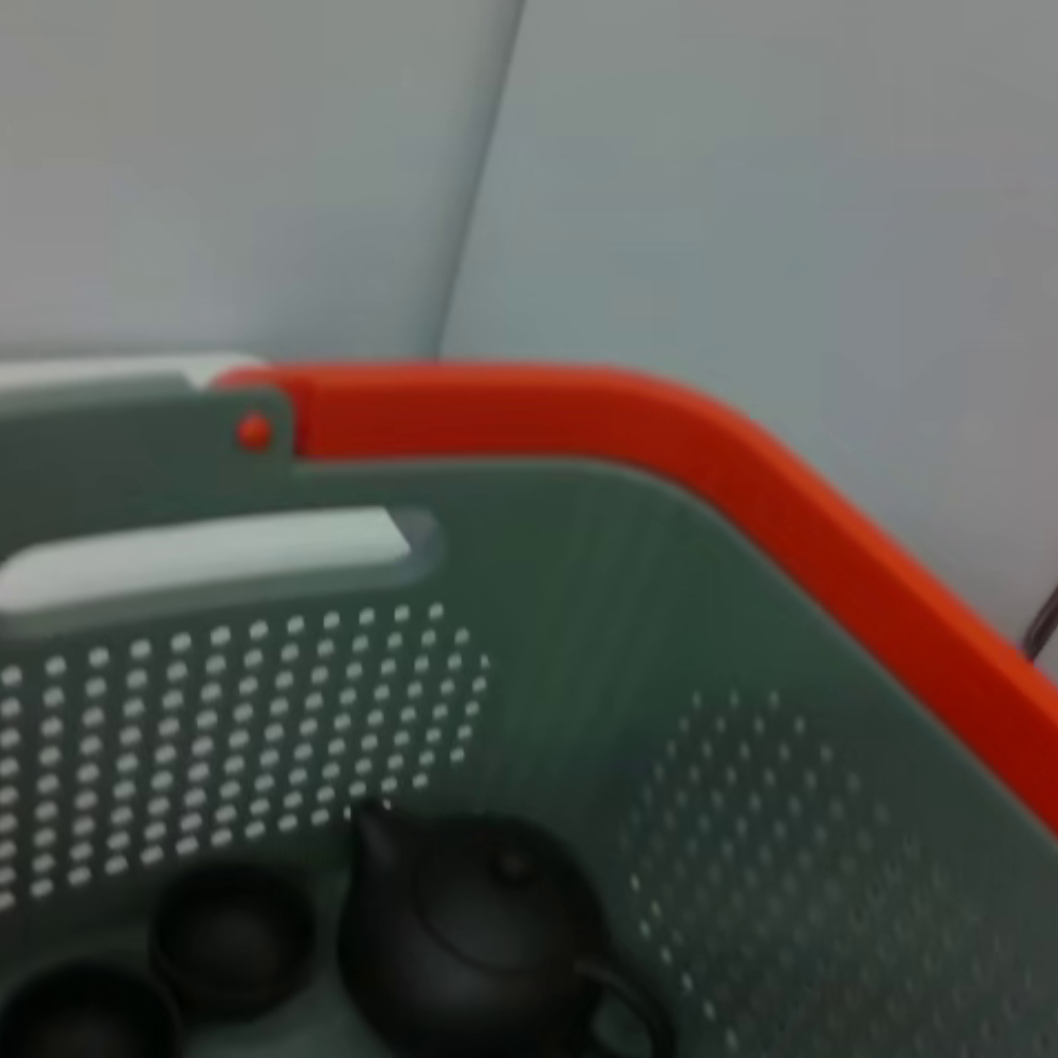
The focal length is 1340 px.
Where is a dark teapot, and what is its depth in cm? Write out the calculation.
Pixel: (475, 945)
Edge pixels: (340, 929), (606, 929)
Span in the image = 606 - 340 = 266 px
True span ~ 7.9 cm
Depth = focal length * true span / span in the image = 1340 * 7.9 / 266 = 39.8 cm
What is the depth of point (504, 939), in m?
0.381
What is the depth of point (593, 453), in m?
0.366
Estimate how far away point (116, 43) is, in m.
0.544
